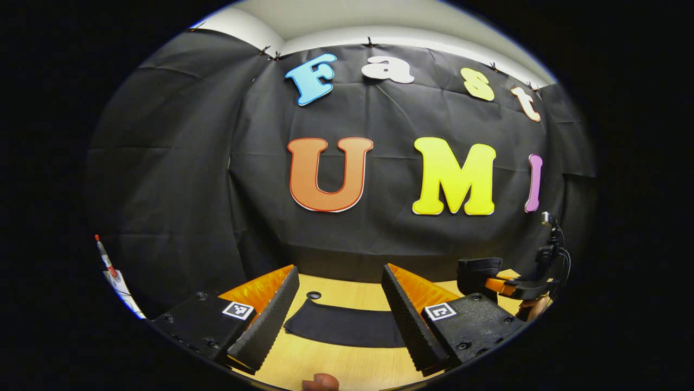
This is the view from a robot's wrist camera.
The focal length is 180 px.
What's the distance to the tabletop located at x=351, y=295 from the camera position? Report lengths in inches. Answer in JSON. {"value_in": 21}
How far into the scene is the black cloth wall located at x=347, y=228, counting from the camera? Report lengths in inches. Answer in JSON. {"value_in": 22}
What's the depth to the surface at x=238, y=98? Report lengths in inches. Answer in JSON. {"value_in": 21}
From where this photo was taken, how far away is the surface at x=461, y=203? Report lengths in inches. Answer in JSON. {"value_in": 20}
